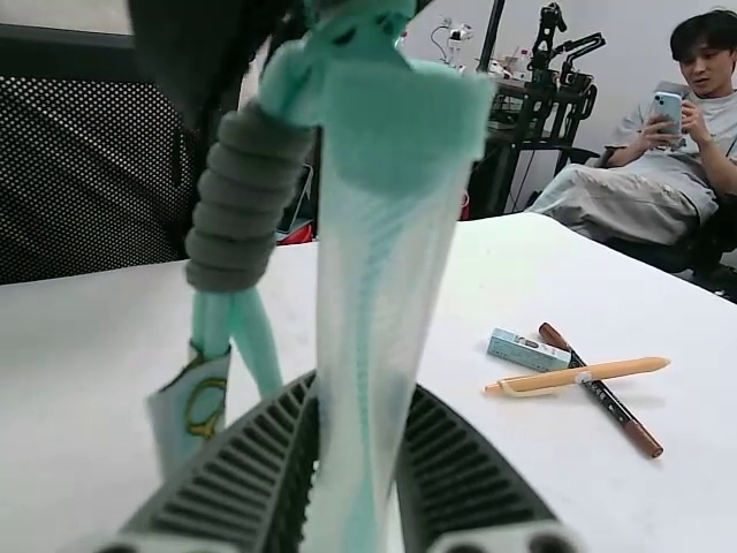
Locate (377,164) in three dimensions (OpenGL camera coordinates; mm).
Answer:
(4, 17, -87)

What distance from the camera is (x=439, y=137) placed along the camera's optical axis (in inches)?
3.34

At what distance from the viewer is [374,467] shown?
0.370 feet

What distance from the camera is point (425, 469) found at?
0.324 feet

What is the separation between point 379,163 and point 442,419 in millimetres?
54

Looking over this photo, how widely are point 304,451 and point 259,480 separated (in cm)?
1.6

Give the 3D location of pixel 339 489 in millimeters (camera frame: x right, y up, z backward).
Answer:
(-4, -49, -118)

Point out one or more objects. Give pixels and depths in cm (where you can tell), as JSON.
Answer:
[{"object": "counter", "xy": [93, 345]}, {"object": "pouch", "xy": [380, 288], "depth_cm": 9.7}]

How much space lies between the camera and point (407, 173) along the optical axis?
0.284 ft

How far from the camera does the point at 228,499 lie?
0.09 meters

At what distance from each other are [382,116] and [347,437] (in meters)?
0.07

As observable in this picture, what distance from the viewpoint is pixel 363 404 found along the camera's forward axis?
0.11 metres

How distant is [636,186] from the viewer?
4.788 ft

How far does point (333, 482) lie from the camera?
0.12 metres

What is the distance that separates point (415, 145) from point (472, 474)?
0.06 meters
